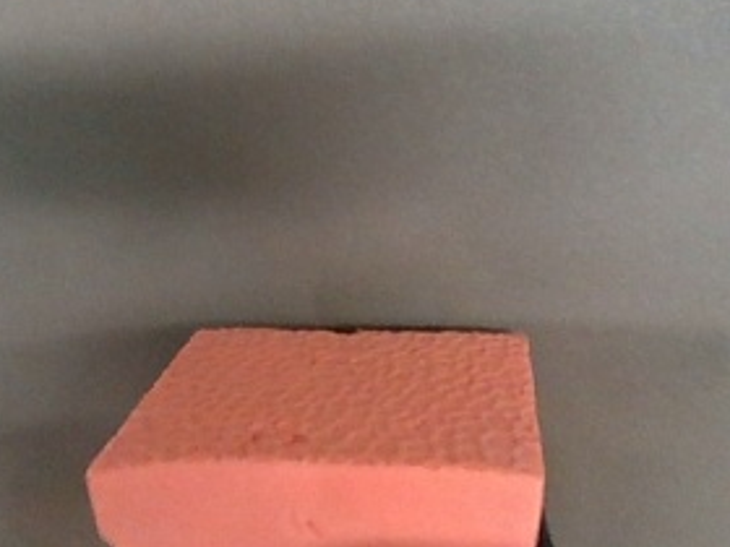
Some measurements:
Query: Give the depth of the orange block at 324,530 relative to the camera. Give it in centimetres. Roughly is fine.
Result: 13
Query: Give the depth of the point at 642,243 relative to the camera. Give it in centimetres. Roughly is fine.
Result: 18
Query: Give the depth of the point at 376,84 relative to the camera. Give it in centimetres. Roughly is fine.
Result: 17
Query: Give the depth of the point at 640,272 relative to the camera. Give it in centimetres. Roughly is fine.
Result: 18
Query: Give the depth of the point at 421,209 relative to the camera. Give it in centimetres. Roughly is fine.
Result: 18
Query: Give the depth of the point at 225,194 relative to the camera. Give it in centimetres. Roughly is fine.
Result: 19
